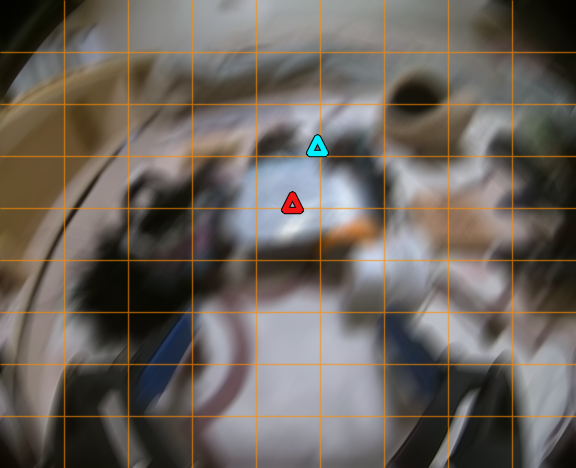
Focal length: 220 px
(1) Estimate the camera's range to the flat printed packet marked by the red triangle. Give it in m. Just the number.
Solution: 0.145
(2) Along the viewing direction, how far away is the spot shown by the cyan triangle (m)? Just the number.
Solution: 0.248
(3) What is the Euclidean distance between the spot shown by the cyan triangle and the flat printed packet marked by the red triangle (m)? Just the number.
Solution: 0.143
